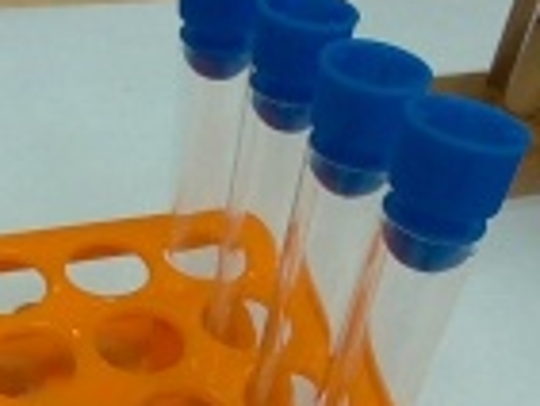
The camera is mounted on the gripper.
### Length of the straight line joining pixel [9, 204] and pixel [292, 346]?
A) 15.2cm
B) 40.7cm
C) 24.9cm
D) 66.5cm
A) 15.2cm

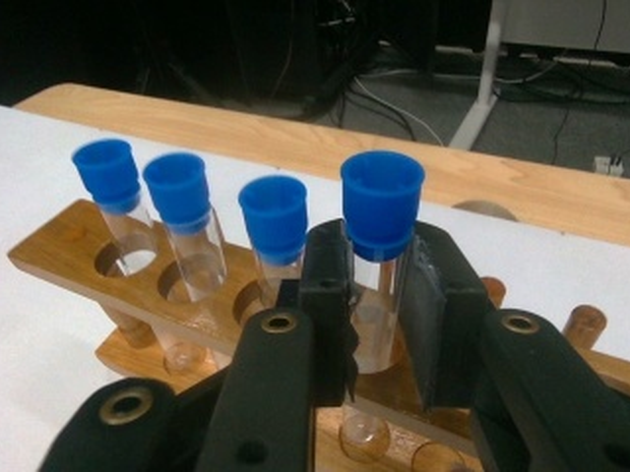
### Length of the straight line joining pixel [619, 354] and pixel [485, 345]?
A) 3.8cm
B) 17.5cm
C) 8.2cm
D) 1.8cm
B) 17.5cm

